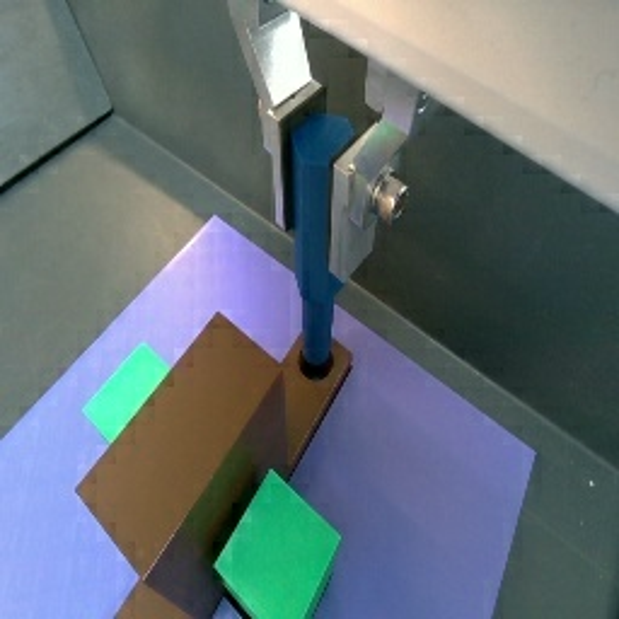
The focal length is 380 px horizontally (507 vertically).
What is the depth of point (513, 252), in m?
0.24
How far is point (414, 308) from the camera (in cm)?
29.3
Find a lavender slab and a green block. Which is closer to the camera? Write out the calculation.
Lavender slab: at (424, 494), depth ~ 18.4 cm
Green block: at (279, 562), depth ~ 12.0 cm
Depths: 12.0 < 18.4
Closer: green block
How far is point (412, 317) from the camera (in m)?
0.30
